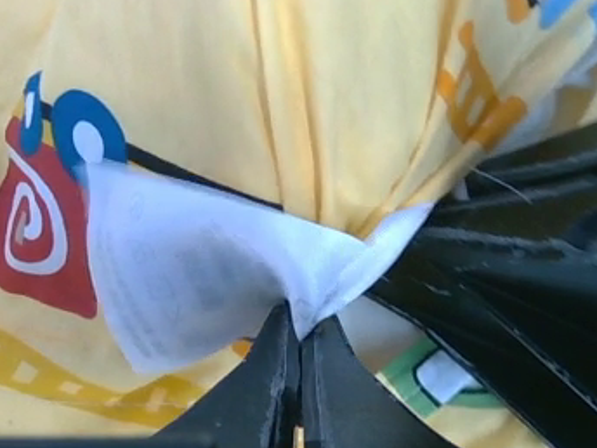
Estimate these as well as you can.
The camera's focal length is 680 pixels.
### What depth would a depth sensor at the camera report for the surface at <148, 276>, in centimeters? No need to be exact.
It's 13 cm away.

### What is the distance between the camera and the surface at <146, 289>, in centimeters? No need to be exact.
Roughly 13 cm from the viewpoint.

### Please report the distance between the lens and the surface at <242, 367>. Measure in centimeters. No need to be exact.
Depth: 10 cm.

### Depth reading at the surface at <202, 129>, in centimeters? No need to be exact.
12 cm, roughly.

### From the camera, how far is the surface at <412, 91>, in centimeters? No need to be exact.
It's about 13 cm away.

